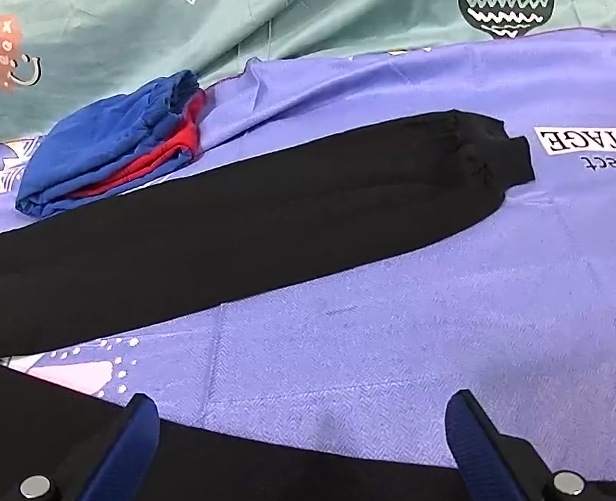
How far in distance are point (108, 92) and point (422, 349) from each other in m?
0.584

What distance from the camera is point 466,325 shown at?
0.767ft

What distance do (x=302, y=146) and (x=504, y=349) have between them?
0.824 feet

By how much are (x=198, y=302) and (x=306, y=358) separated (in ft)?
0.311

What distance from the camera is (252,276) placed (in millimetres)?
295

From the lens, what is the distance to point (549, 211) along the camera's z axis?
0.287 m

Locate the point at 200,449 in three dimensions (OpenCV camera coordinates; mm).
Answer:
(-58, 105, 205)

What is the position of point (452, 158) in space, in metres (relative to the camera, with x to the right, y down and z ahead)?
(0.119, -0.077, 0.333)

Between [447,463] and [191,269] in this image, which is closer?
[447,463]

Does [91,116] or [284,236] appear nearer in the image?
[284,236]

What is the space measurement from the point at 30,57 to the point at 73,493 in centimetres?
68.2

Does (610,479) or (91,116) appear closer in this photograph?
(610,479)

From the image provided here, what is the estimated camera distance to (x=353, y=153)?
0.362 meters

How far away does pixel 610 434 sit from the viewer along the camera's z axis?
16.0 cm

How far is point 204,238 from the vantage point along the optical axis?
32.3 cm

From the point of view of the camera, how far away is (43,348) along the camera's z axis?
0.938 feet

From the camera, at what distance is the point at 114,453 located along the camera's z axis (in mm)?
80

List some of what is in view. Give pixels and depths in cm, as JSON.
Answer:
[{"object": "purple sheet", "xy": [554, 318], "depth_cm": 22.2}, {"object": "black pants", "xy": [186, 249], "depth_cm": 31.8}]
